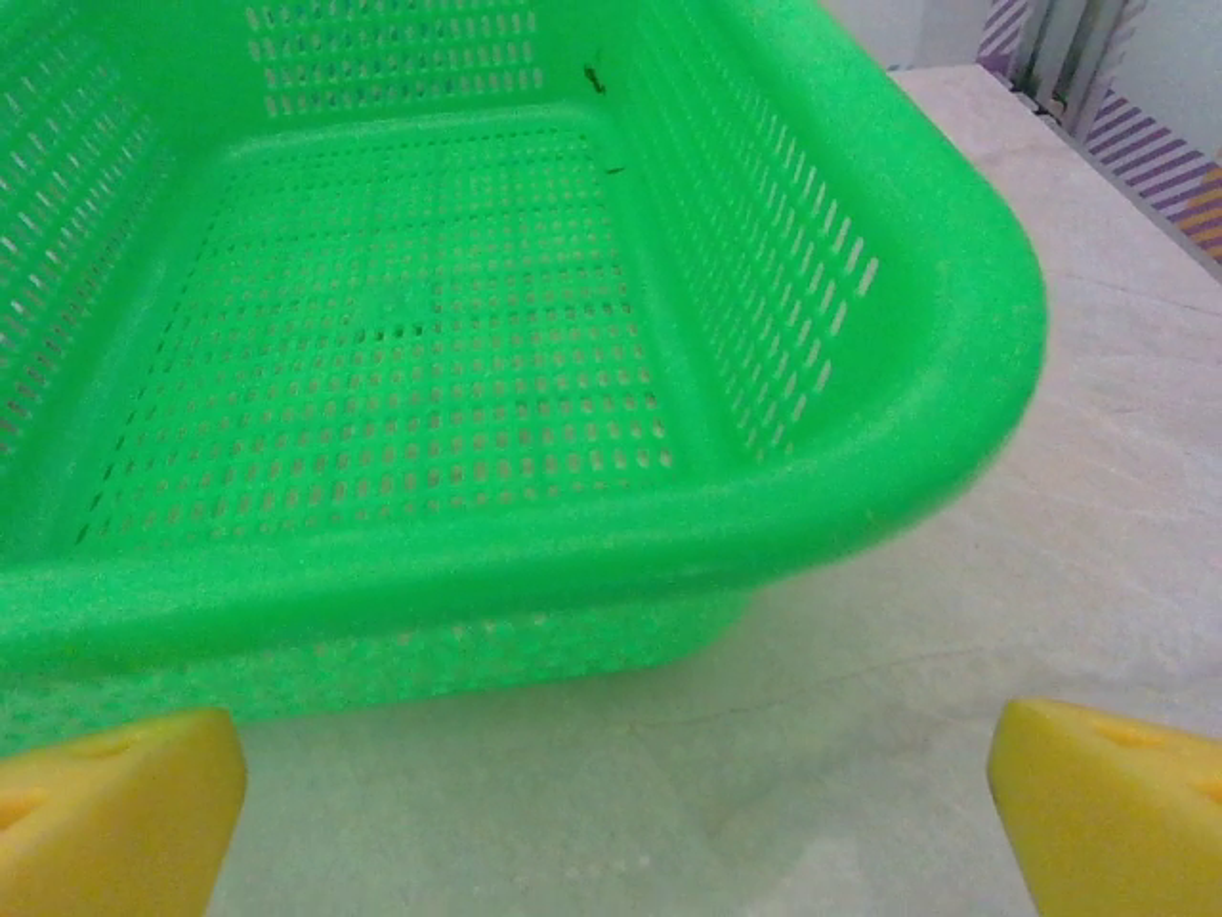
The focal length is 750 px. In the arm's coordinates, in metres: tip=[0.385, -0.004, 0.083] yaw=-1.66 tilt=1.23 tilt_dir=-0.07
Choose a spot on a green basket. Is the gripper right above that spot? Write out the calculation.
Green basket: pixel (455, 342)
Going straight down, the gripper lands at: (630, 904)
Gap right in the picture ≈ -0.055 m
Gap up in the picture ≈ 0.170 m
Picture right, in the arm's axes = (cos(yaw), sin(yaw)) = (cos(-1.66), sin(-1.66)) = (-0.089, -0.996)
Picture up, in the arm's axes = (-sin(yaw), cos(yaw)) = (0.996, -0.089)
Move = gap right · picture right + gap up · picture up = -0.055 · (-0.089, -0.996) + 0.170 · (0.996, -0.089) = (0.174, 0.040) m
New position = tip + move = (0.385, -0.004) + (0.174, 0.040) = (0.559, 0.036) m
Length of the move = √(0.174² + 0.040²) = 0.179 m
Lined up (within 0.02 m)? 0.179 ≥ 0.02, so no
